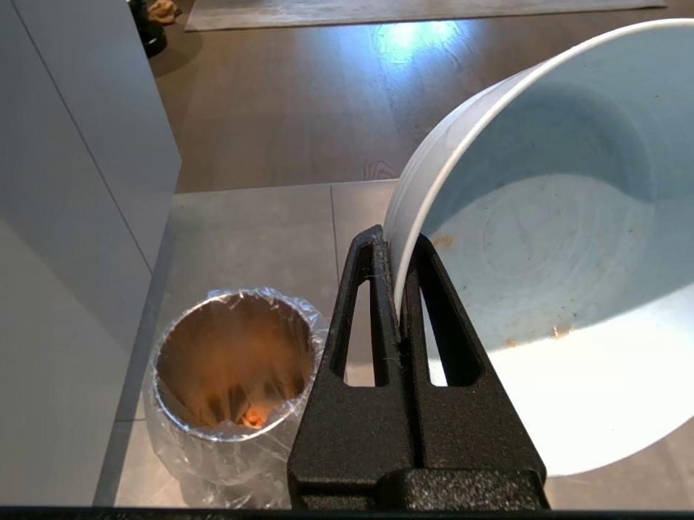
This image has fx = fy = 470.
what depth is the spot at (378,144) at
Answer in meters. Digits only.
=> 1.339
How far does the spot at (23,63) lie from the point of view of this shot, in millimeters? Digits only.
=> 544
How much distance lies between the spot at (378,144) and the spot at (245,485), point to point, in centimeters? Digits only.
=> 101.9
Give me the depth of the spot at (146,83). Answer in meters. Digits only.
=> 0.915
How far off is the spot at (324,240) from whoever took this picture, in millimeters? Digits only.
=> 1085
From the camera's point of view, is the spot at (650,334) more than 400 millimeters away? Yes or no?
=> No
